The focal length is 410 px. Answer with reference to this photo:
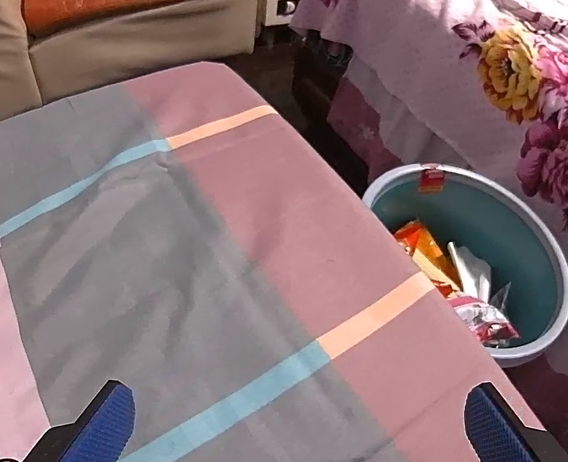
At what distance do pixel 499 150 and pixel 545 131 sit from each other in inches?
3.15

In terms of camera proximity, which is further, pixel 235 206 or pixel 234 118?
pixel 234 118

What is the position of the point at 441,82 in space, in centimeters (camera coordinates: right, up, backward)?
(21.7, 21.3, -52.5)

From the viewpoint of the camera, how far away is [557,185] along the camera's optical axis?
1.342 ft

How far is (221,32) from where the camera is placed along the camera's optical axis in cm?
108.2

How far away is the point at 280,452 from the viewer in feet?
0.620

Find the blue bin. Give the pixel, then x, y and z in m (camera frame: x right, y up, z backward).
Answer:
(544, 247), at (0.282, -0.012, -0.385)

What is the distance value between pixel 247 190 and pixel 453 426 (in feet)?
0.695

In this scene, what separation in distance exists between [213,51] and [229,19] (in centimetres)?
10.8

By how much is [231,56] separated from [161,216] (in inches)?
40.95

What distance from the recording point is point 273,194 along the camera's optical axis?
30.1 centimetres

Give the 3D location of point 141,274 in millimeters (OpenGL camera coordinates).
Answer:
(-90, -26, -249)

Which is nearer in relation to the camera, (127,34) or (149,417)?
(149,417)

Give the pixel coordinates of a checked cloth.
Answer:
[148,308]

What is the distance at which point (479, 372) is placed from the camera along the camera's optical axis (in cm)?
22.7

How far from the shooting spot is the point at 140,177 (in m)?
0.300

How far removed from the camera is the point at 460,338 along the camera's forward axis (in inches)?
9.52

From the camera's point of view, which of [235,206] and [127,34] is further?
[127,34]

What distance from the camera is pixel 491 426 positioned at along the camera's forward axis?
0.281 feet
